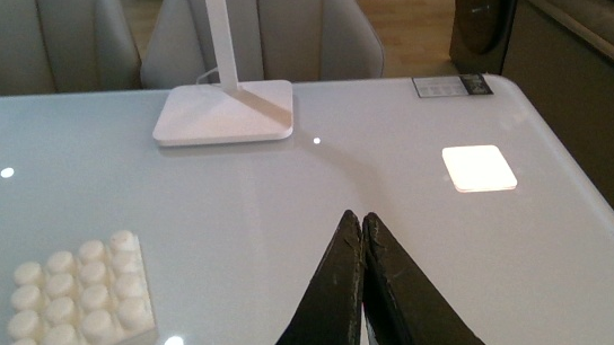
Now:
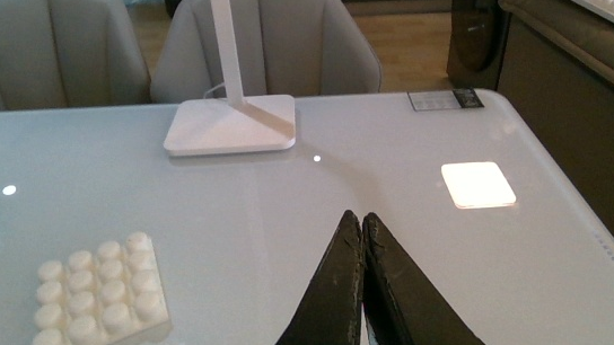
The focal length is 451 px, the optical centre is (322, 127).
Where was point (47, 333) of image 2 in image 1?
[22, 343]
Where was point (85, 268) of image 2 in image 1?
[65, 271]
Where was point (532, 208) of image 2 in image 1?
[542, 201]
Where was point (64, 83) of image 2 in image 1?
[51, 67]
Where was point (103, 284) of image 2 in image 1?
[84, 288]
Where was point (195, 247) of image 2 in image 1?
[185, 246]
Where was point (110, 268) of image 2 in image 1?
[91, 271]
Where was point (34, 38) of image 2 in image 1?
[18, 20]
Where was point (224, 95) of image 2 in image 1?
[217, 80]
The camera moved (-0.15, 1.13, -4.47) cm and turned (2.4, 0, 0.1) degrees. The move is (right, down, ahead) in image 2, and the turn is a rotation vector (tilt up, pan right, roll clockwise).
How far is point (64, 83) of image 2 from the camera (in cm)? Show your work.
In image 1: (51, 67)
Lens distortion: small
With the camera's turn undone = (51, 67) rotated by (-2.4, 0, -0.1) degrees = (52, 87)
Disparity in x = 52 - 64 = -12 px
Pixels from centre = 52 - 322 = -270 px
Depth = (focal length × move right - pixels from centre × move ahead) / disparity = (451 × (-0.15) - (-270) × (-4.47)) / (-12) = (-67.65 - 1206.9) / (-12) = -1274.55 / (-12) = 106.2 cm
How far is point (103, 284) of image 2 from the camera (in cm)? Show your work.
In image 1: (84, 288)
Lens distortion: small
With the camera's turn undone = (84, 288) rotated by (-2.4, 0, -0.1) degrees = (80, 310)
Disparity in y = 310 - 284 = 26 px
Pixels from centre = 310 - 127 = 183 px
Depth = (focal length × move down - pixels from centre × move ahead) / disparity = (451 × 1.13 - 183 × (-4.47)) / 26 = (509.63 - (-818.01)) / 26 = 1327.64 / 26 = 51.1 cm
